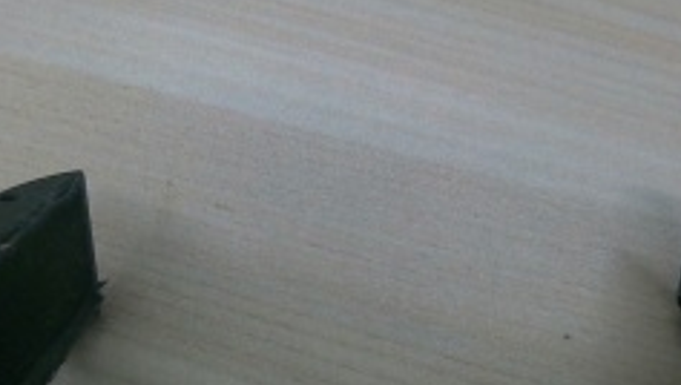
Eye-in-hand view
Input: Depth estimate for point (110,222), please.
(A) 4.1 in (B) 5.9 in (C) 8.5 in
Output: (A)
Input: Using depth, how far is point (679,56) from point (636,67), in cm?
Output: 0.9 cm
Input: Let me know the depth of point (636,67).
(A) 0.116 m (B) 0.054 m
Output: (A)
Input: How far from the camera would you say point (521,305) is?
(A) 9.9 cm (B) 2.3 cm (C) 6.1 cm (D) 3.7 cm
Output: (A)
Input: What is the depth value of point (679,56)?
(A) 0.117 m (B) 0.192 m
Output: (A)
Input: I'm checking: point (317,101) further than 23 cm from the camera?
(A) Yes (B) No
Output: (B)
